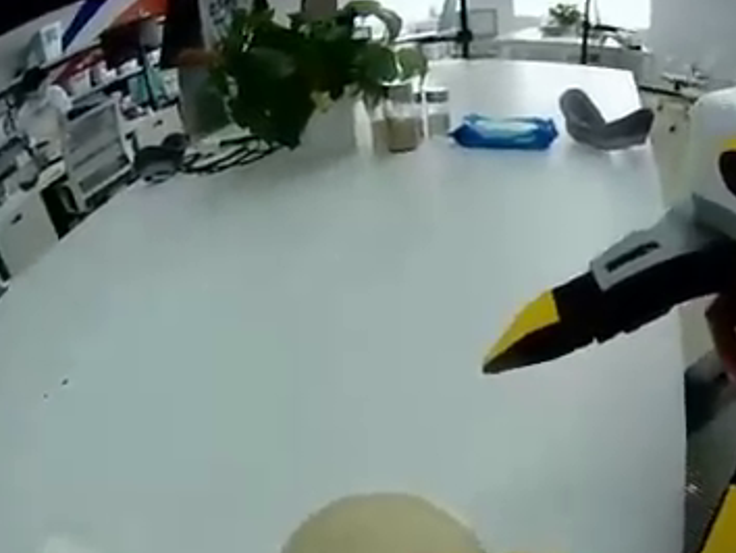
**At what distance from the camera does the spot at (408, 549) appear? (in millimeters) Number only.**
118

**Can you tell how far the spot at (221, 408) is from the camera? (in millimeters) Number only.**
340

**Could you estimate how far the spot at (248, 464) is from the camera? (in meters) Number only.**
0.289

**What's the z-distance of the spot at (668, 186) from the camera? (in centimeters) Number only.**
219.4

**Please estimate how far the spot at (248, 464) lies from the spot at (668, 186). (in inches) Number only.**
109.0

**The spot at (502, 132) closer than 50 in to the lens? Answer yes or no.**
Yes

